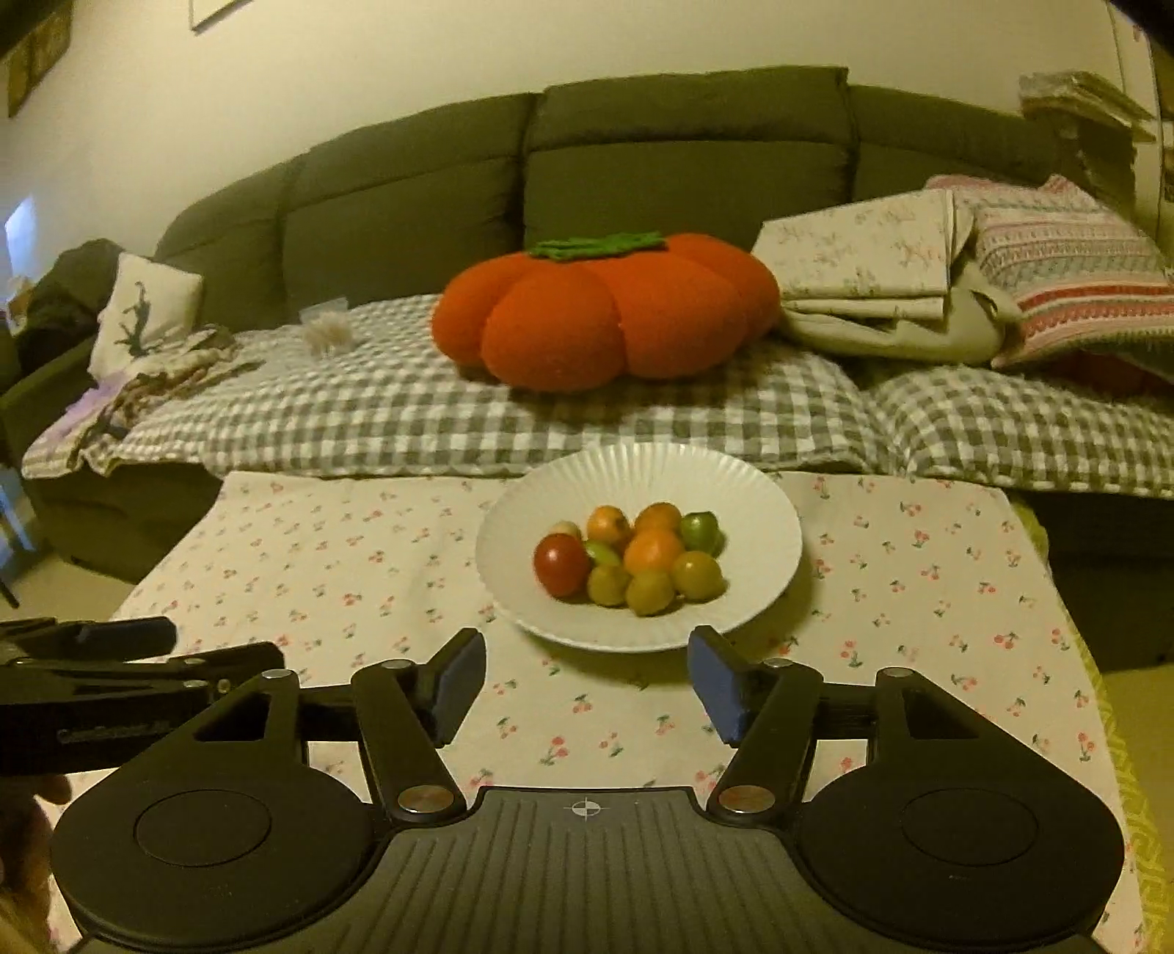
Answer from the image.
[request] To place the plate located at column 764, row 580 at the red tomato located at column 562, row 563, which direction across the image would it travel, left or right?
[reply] left
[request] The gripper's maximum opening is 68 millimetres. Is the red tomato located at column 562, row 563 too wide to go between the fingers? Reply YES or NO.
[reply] NO.
